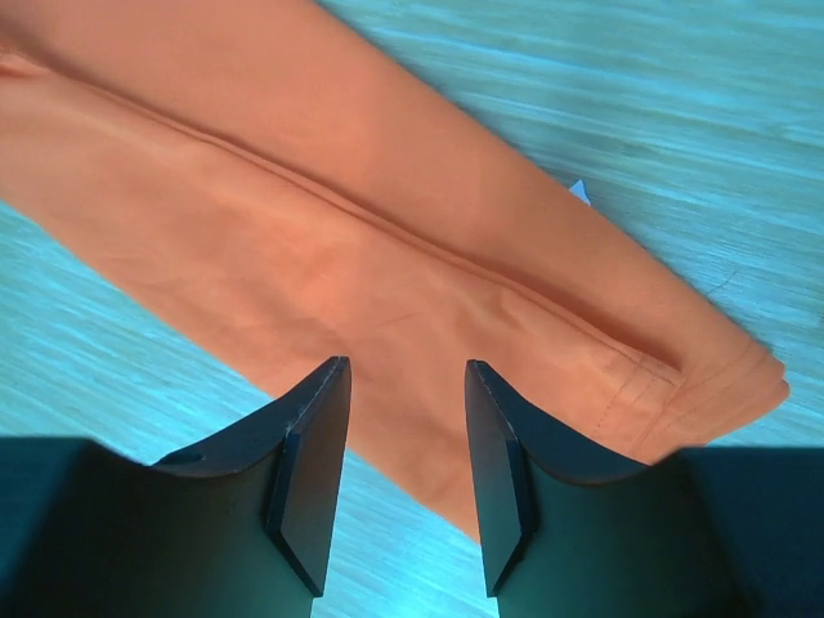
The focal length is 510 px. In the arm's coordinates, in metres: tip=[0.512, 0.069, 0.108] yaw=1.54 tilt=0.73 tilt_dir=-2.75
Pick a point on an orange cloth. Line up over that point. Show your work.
Orange cloth: pixel (245, 166)
Going straight down, the gripper lands at: (474, 308)
Error right in the image ≈ -0.120 m
Error up in the image ≈ 0.064 m
Image right, in the arm's axes = (cos(yaw), sin(yaw)) = (cos(1.54), sin(1.54)) = (0.031, 1.000)
Image up, in the arm's axes = (-sin(yaw), cos(yaw)) = (-1.000, 0.031)
Move = error right × image right + error up × image up = -0.120 × (0.031, 1.000) + 0.064 × (-1.000, 0.031) = (-0.068, -0.118) m
New position = tip + move = (0.512, 0.069) + (-0.068, -0.118) = (0.444, -0.049) m
Length of the move = √((-0.068)² + (-0.118)²) = 0.136 m
Lined up to begin with (within 0.02 m)? 0.136 ≥ 0.02, so no
